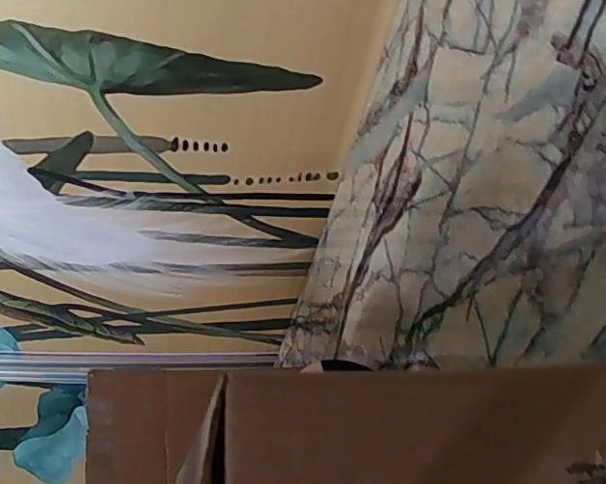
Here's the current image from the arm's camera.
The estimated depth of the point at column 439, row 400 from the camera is 184 mm.
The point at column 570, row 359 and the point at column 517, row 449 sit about 104 mm from each other.
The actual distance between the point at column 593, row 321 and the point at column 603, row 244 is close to 33 mm.
